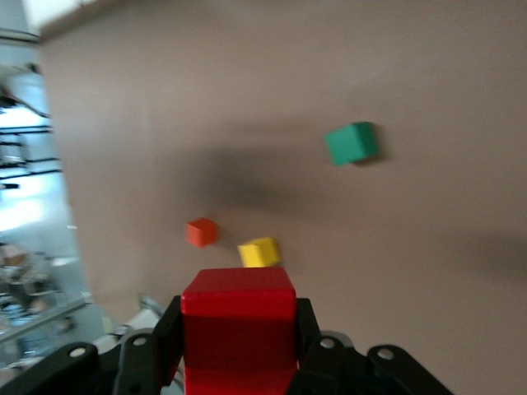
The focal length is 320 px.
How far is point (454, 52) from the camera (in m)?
0.378
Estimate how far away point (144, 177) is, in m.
0.931
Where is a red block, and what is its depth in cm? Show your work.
Position in the image: (200, 230)
Edges: (186, 234), (216, 231)
Apparent size = √((216 − 186)² + (234 − 231)²) = 30 px
Real size ≈ 7.1 cm
Distance from the camera = focal length × real size / apparent size = 320 × 7.1 / 30 = 75.7 cm
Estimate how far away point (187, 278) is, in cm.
90.9
